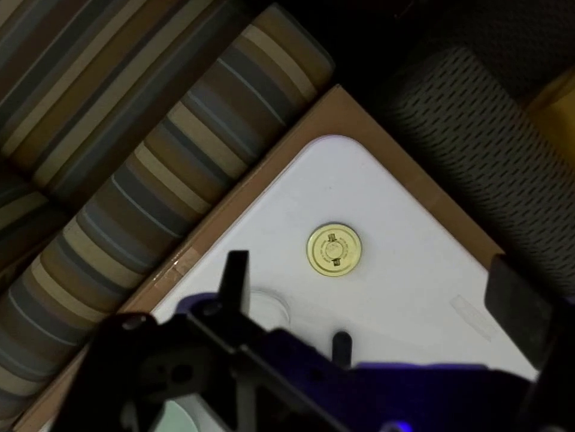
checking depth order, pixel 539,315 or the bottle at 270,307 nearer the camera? pixel 539,315
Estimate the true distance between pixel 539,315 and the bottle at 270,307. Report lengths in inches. about 16.9 in
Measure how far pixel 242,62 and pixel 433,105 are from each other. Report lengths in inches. about 9.9 in
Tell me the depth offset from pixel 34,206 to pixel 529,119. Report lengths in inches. about -4.3 in
